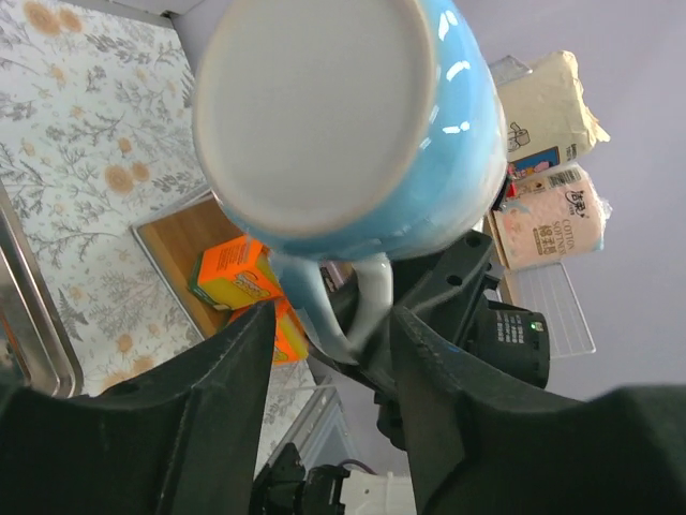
**I need to know if the surface at (247, 31) is closer than 7 cm to the camera.**
No

**What's the camera-distance offset of the surface at (194, 306) beyond the tray at (27, 322)?**
Roughly 18.7 cm

**Need to know the nearer one: the surface at (53, 266) or the surface at (296, 236).**
The surface at (296, 236)

**Tell me the distance from the viewpoint to the surface at (392, 90).**
Roughly 9.8 cm

